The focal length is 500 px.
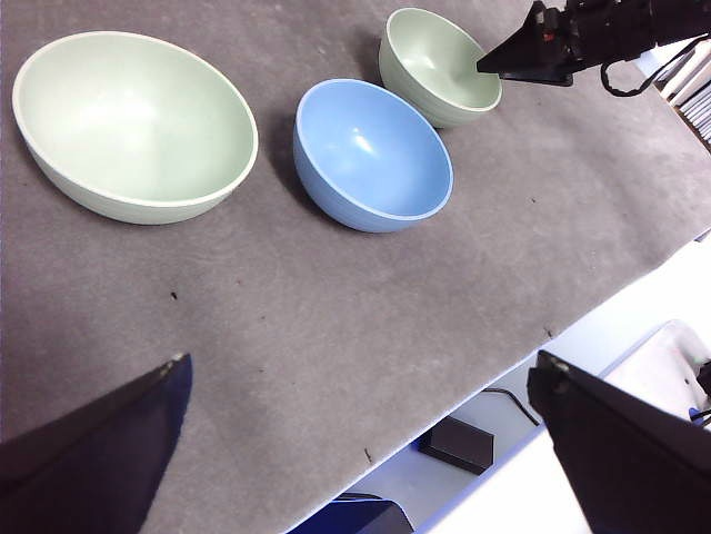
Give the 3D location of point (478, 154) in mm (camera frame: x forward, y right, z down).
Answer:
(555, 126, -125)

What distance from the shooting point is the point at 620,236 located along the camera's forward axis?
0.604 metres

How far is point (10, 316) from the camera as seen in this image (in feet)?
0.897

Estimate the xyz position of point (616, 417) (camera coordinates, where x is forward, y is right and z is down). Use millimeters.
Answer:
(95, 47, 28)

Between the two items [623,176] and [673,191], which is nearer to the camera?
[623,176]

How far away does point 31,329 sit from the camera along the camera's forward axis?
0.275m

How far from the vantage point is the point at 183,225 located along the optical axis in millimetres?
349

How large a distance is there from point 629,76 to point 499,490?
79.8 cm

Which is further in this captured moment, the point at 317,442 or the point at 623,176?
the point at 623,176

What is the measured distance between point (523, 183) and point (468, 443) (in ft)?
2.904

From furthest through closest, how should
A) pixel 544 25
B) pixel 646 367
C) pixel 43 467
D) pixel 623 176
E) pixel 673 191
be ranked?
pixel 673 191 → pixel 623 176 → pixel 646 367 → pixel 544 25 → pixel 43 467

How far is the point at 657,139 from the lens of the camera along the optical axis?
0.798m

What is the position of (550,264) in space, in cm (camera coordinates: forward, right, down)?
(51.5, 19.0, -0.4)

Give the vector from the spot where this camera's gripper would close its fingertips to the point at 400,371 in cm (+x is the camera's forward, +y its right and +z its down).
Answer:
(23.7, 2.7, 4.9)

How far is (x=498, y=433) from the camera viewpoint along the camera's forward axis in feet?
4.412

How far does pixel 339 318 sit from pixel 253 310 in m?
0.063

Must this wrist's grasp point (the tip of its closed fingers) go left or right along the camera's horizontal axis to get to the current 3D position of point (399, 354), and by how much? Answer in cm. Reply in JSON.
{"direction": "right", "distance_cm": 2.7}

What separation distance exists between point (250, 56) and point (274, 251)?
0.208m

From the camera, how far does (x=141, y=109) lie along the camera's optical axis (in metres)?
0.361

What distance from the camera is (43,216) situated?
0.309 m

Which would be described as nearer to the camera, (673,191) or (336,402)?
(336,402)

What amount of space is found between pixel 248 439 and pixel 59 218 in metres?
0.178

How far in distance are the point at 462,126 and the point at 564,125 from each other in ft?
0.643

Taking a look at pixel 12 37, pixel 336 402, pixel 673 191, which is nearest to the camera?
pixel 336 402

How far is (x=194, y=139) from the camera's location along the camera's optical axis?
36.8cm

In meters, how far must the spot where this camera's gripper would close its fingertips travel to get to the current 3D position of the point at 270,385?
0.202

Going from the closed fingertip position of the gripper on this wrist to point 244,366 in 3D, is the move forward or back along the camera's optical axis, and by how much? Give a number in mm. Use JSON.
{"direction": "forward", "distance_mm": 186}
